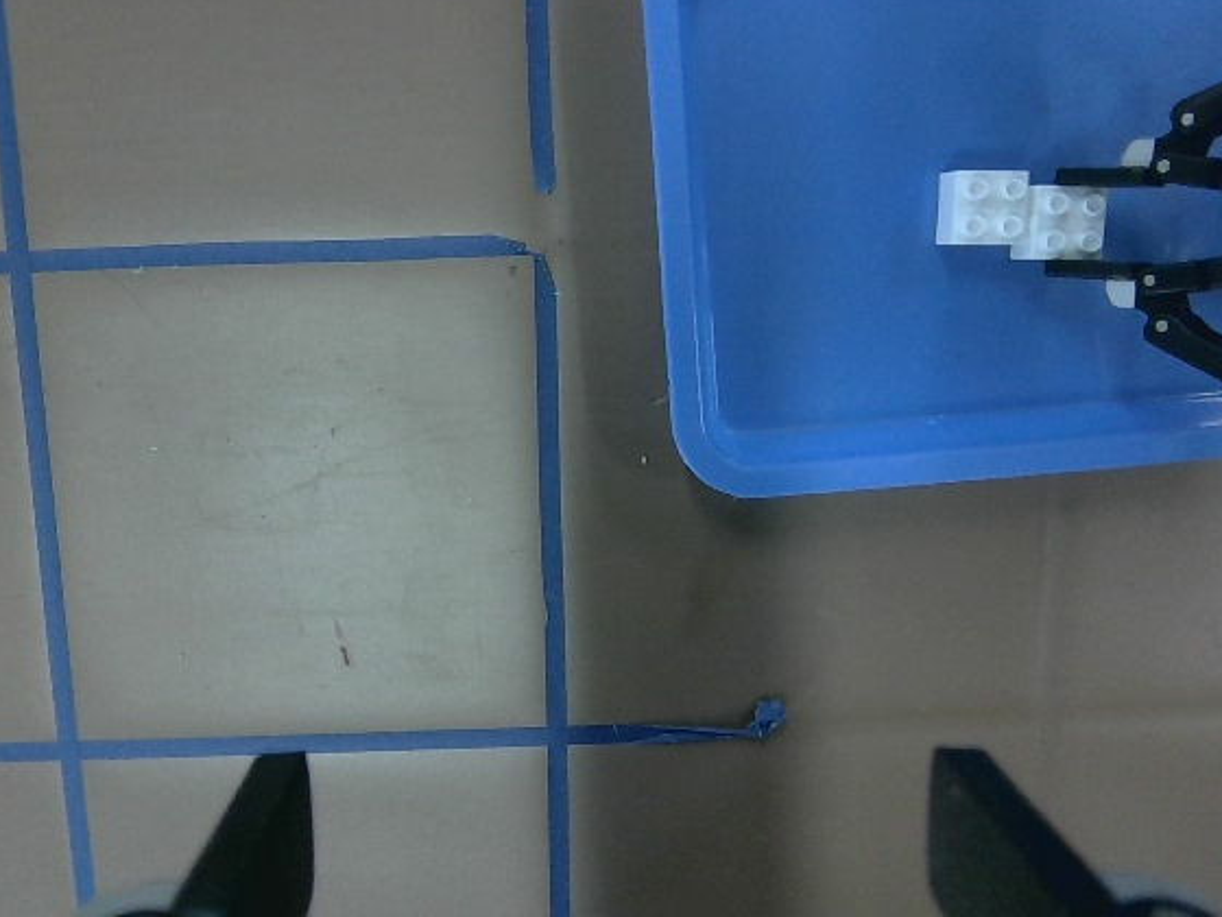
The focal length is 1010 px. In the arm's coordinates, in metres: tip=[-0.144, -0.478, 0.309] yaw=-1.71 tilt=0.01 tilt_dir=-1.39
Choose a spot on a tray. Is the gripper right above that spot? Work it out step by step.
Tray: pixel (858, 42)
Going straight down, the gripper lands at: (569, 445)
Gap right in the picture ≈ 0.132 m
Gap up in the picture ≈ 0.179 m
Picture right, in the arm's axes = (cos(yaw), sin(yaw)) = (cos(-1.71), sin(-1.71)) = (-0.139, -0.990)
Picture up, in the arm's axes = (-sin(yaw), cos(yaw)) = (0.990, -0.139)
Move = gap right × picture right + gap up × picture up = 0.132 × (-0.139, -0.990) + 0.179 × (0.990, -0.139) = (0.159, -0.156) m
Target = tip + move = (-0.144, -0.478) + (0.159, -0.156) = (0.015, -0.634) m
Distance to move = √(0.159² + (-0.156)²) = 0.223 m
Lined up (within 0.02 m)? 0.223 ≥ 0.02, so no
